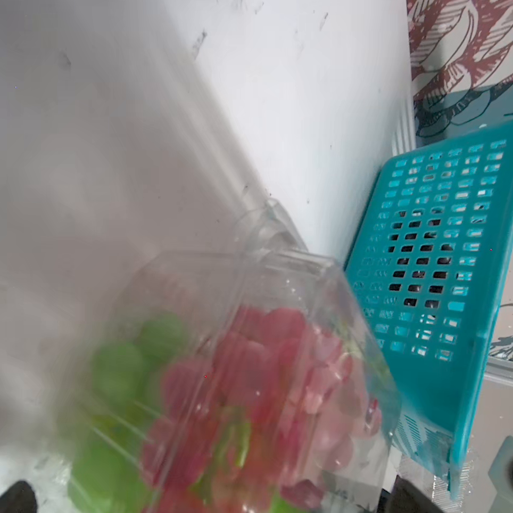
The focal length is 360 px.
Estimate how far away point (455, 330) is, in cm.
21.7
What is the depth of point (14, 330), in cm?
10.6
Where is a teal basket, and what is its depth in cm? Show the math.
Position in the image: (429, 258)
Edges: (348, 260), (500, 294)
Size in pixels = sqrt((500 - 348)^2 + (294 - 260)^2) = 156 px
True size ≈ 10.9 cm
Depth = focal length * true size / size in pixels = 360 * 10.9 / 156 = 25.2 cm
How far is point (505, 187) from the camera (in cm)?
24.0
